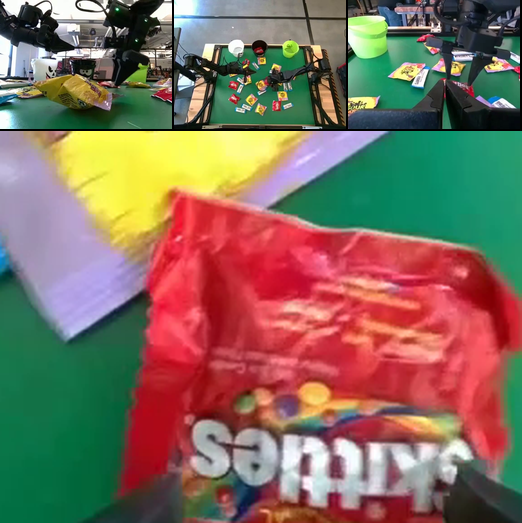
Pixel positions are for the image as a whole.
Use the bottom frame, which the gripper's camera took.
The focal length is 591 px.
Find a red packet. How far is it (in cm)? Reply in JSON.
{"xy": [327, 413], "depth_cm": 10.9}
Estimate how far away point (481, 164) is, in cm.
13.1
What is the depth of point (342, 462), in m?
0.108
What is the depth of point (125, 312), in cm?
11.5
